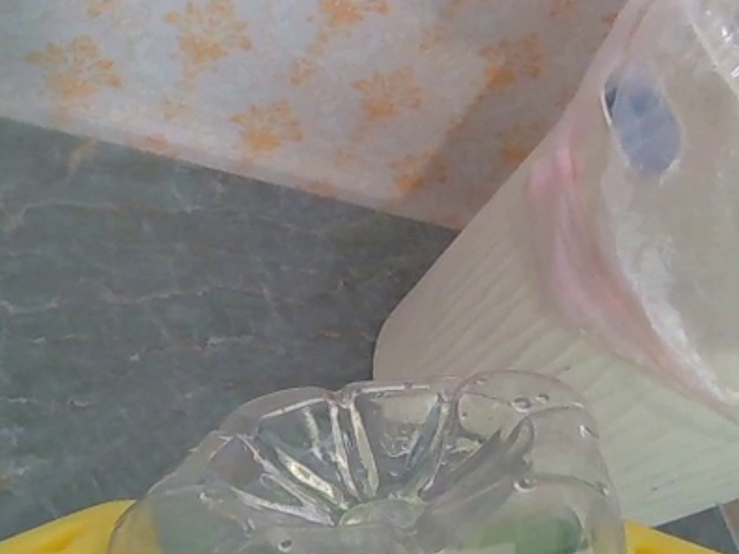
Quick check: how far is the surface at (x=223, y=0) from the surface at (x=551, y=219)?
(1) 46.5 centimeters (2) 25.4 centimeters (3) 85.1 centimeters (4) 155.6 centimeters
(2)
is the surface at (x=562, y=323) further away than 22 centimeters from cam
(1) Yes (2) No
(1)
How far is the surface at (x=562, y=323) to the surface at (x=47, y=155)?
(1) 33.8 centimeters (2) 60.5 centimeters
(1)
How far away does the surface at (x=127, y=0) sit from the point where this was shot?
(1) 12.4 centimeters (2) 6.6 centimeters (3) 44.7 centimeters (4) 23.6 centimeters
(3)
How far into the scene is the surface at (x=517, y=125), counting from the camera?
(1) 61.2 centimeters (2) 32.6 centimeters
(1)
